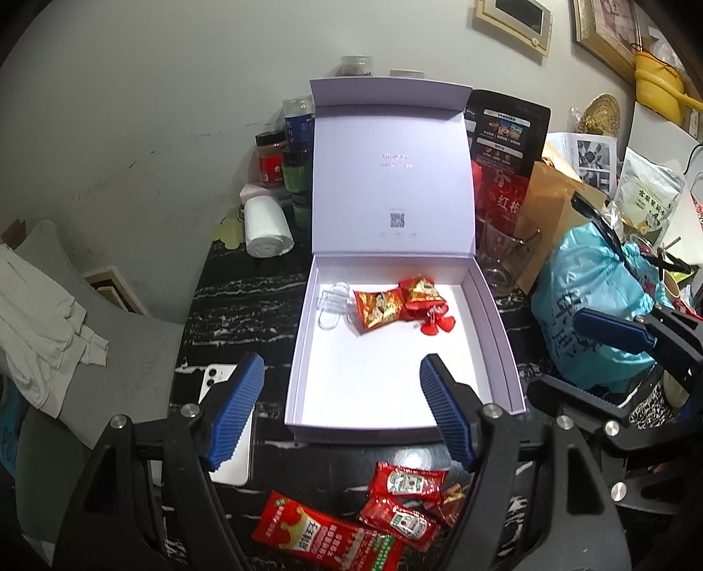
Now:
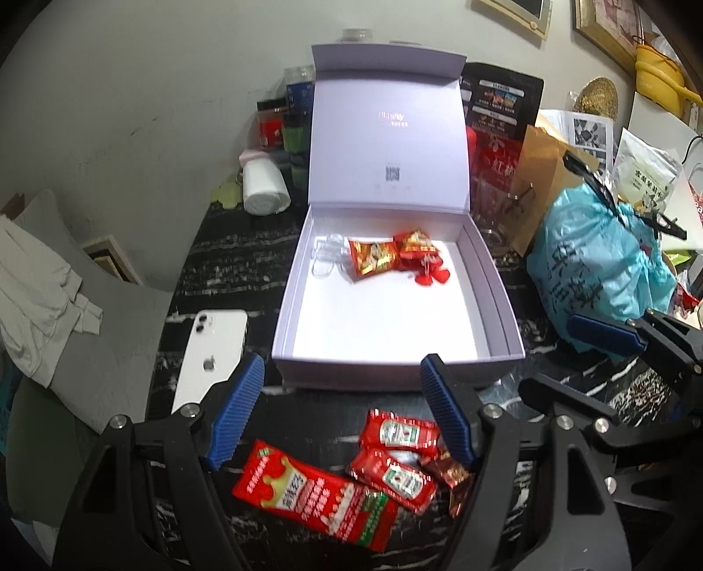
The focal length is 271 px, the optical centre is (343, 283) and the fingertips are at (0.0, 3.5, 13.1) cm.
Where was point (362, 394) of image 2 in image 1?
[370, 446]
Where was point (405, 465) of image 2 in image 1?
[410, 510]
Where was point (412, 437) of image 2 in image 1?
[417, 486]
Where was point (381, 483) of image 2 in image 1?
[389, 527]
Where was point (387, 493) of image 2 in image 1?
[394, 535]
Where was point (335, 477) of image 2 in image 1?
[346, 523]
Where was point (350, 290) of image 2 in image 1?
[357, 342]
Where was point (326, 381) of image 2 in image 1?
[336, 439]
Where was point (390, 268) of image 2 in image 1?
[396, 319]
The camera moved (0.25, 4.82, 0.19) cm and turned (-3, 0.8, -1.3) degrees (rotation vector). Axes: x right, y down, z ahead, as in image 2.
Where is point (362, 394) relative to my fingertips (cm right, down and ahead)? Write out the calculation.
Same point in image 1: (370, 446)
Lens distortion: too large to triangulate
Depth ~ 24.6 cm
Right of the camera ~ 1.8 cm
Down from the camera ~ 10.7 cm
Offset = (right, down, depth) - fingertips = (1.8, 10.7, 24.6) - (0.0, 3.5, 13.1) = (1.8, 7.2, 11.5) cm
If I closed now, would that point be between the fingertips? no
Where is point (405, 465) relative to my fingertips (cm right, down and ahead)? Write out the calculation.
Same point in image 1: (410, 510)
Lens distortion: too large to triangulate
Depth ~ 19.3 cm
Right of the camera ~ 5.4 cm
Down from the camera ~ 15.9 cm
Offset = (right, down, depth) - fingertips = (5.4, 15.9, 19.3) - (0.0, 3.5, 13.1) = (5.4, 12.4, 6.2) cm
If I closed now, would that point be between the fingertips? no
